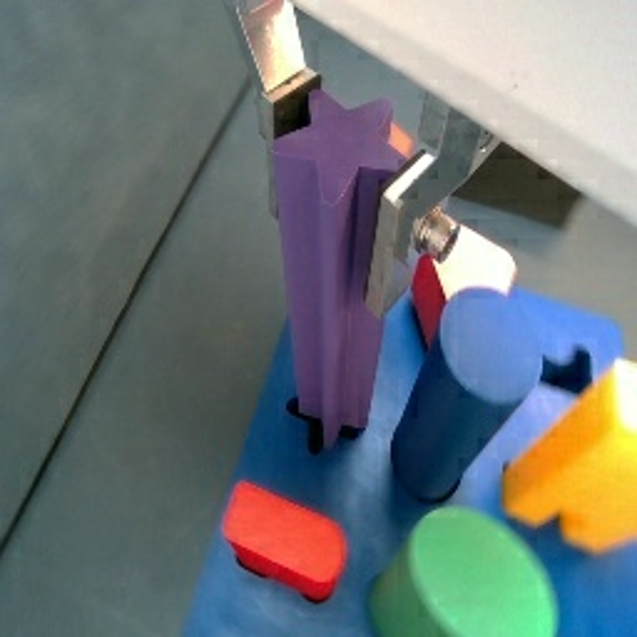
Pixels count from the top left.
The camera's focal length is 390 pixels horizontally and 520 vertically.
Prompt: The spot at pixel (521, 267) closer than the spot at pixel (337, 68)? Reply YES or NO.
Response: YES

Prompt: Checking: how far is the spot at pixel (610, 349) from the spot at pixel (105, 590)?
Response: Approximately 36.0 centimeters.

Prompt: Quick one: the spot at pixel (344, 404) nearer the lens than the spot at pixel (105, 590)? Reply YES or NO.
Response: YES

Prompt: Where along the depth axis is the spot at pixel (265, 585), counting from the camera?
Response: It's 20.6 centimeters away.

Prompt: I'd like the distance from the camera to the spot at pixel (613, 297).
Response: The depth is 35.1 centimeters.

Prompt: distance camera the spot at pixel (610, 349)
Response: Close to 26.9 centimeters.

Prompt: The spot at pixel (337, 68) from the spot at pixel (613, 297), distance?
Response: My estimate is 36.2 centimeters.

